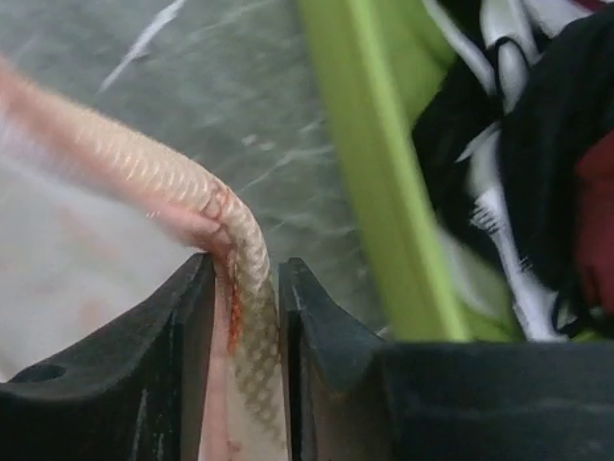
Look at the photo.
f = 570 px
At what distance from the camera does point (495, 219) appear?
235 mm
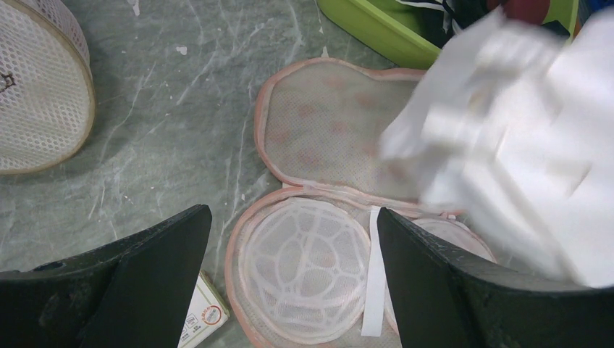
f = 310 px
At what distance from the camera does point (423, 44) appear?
353 mm
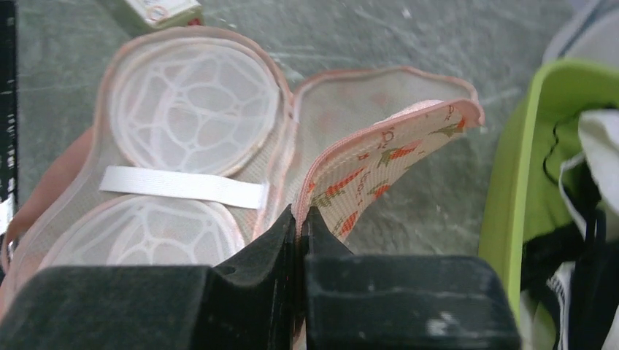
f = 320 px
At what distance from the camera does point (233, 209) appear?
269 mm
